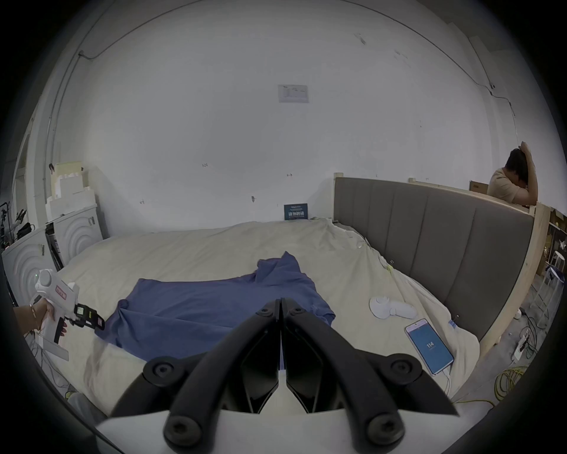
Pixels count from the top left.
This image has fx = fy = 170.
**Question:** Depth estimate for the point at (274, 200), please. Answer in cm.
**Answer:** 121.0

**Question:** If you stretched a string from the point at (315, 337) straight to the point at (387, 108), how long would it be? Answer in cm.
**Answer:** 173.9

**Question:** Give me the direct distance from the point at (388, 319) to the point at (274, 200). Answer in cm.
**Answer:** 103.7

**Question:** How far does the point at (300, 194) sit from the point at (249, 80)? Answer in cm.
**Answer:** 97.7

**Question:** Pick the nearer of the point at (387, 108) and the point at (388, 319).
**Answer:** point at (388, 319)

